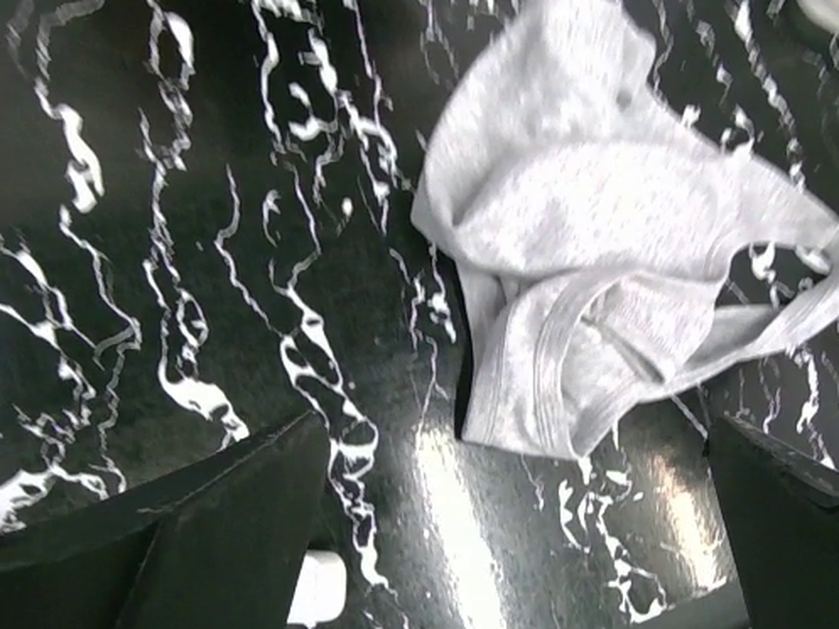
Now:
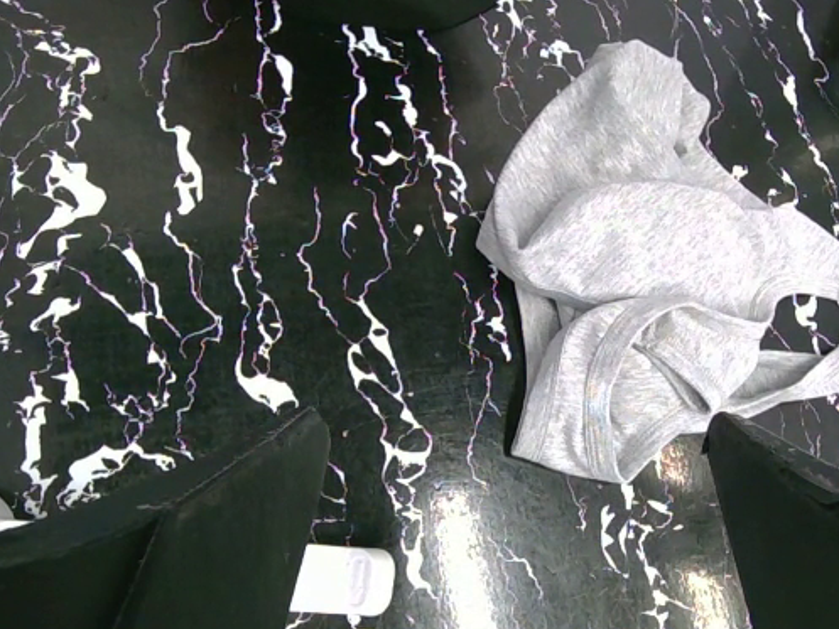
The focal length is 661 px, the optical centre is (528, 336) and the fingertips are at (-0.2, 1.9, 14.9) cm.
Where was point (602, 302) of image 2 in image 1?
[546, 276]
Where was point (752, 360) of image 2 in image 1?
[706, 323]
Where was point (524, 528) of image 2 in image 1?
[479, 513]
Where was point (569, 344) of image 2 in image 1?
[514, 324]
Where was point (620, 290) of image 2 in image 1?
[564, 262]
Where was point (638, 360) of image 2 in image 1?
[588, 333]
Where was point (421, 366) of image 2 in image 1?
[360, 355]
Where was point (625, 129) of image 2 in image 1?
[562, 83]
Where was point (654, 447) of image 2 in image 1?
[609, 419]
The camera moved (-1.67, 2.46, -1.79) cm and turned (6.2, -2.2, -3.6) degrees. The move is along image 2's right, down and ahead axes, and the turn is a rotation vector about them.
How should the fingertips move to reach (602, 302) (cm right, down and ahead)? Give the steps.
Match in image 1: (546, 276)
Lens distortion: small
Without the rotation = (546, 276) rotated by (-6.2, 2.2, 3.6) degrees = (573, 350)
Shift in y = 350 - 302 = 48 px
Pixels from centre = 350 - 336 = 14 px
Depth = (focal length · move down - pixels from centre · move ahead) / shift = (661 · 2.46 - 14 · (-1.79)) / 48 = (1626.06 - (-25.06)) / 48 = 1651.12 / 48 = 34.4 cm
Right of the camera = (x - centre x) · depth / focal length = (602 - 528) · 34.4 / 661 = 3.9 cm
Down from the camera = (y - centre y) · depth / focal length = (302 - 336) · 34.4 / 661 = -1.8 cm
From the fingertips = (right, down, depth) - fingertips = (3.9, -1.8, 34.4) - (-0.2, 1.9, 14.9) = (4.1, -3.7, 19.5) cm
If I closed now, would that point be between the fingertips? no
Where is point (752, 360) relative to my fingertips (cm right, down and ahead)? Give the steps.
Match in image 1: (706, 323)
Lens distortion: small
Without the rotation = (706, 323) rotated by (-6.2, 2.2, 3.6) degrees = (733, 407)
Shift in y = 407 - 360 = 47 px
Pixels from centre = 407 - 336 = 71 px
Depth = (focal length · move down - pixels from centre · move ahead) / shift = (661 · 2.46 - 71 · (-1.79)) / 47 = (1626.06 - (-127.09)) / 47 = 1753.15 / 47 = 37.3 cm
Right of the camera = (x - centre x) · depth / focal length = (752 - 528) · 37.3 / 661 = 12.6 cm
Down from the camera = (y - centre y) · depth / focal length = (360 - 336) · 37.3 / 661 = 1.4 cm
From the fingertips = (right, down, depth) - fingertips = (12.6, 1.4, 37.3) - (-0.2, 1.9, 14.9) = (12.8, -0.5, 22.4) cm
If I closed now, would that point be between the fingertips? no
